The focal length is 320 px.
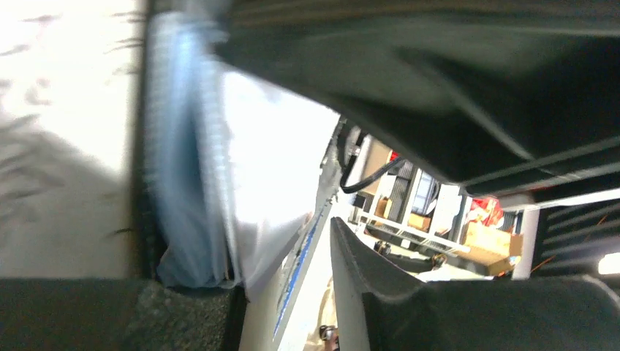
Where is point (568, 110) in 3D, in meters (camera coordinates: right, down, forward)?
(0.060, -0.016, 0.072)

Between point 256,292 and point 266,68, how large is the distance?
50mm

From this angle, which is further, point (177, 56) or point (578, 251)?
point (578, 251)

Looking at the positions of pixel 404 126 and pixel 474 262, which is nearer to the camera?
pixel 404 126

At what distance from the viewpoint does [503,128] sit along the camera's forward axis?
7.7 cm

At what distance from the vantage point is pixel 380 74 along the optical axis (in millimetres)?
67

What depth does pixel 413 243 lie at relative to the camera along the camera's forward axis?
3511mm

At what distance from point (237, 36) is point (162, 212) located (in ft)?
0.142

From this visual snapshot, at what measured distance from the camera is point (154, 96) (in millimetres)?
65

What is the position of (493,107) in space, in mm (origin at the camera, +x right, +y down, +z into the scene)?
(43, -17, 74)

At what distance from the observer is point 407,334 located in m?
0.042

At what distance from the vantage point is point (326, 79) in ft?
0.226

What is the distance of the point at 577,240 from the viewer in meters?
3.331

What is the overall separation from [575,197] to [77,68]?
121mm

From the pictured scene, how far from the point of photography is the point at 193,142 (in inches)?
2.82

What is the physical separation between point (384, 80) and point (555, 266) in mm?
4381

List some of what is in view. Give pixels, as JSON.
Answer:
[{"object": "pale sheet", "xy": [270, 175]}]

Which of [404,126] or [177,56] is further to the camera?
[404,126]
